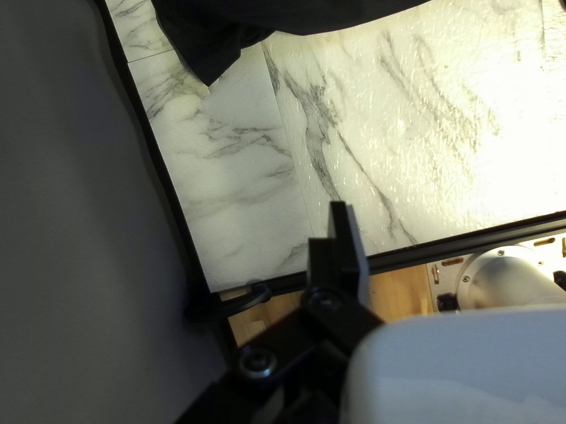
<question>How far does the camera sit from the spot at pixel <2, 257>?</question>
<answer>~30.7 centimeters</answer>
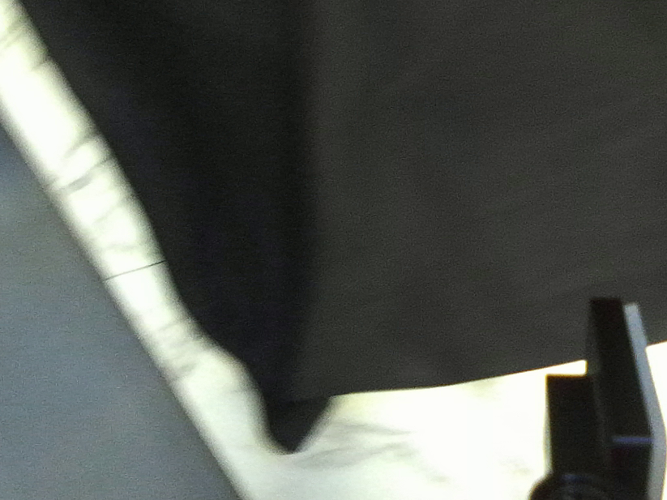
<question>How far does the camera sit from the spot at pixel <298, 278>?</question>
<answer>~38.9 centimeters</answer>
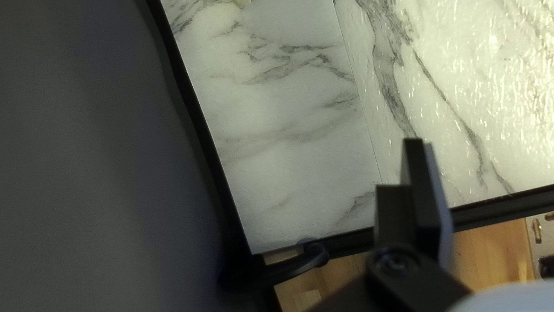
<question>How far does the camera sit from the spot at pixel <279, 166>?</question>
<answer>~56.4 centimeters</answer>
